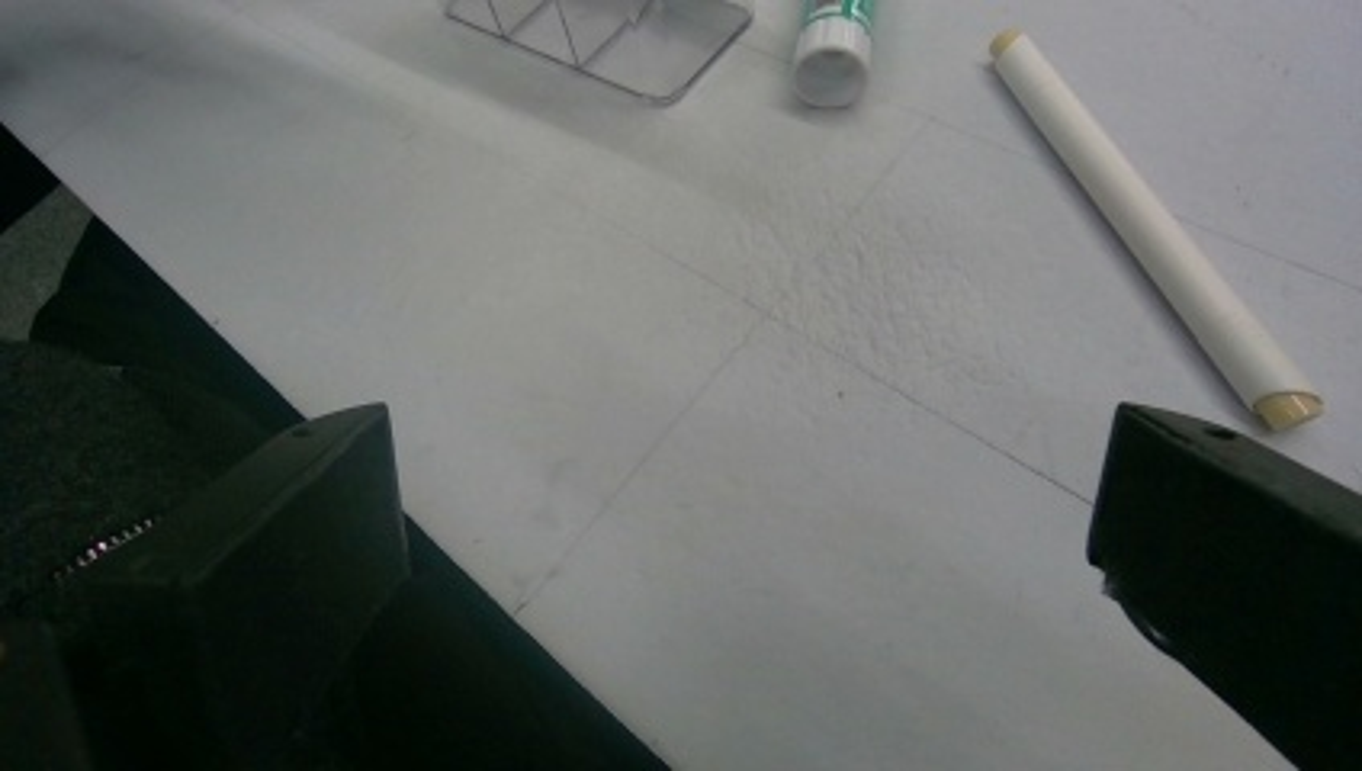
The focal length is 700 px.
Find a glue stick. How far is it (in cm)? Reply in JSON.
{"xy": [833, 40], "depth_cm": 21.9}
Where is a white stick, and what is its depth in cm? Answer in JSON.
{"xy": [1273, 390], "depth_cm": 16.4}
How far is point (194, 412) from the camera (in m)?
0.232
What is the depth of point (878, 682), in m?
0.160
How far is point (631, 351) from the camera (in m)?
0.209
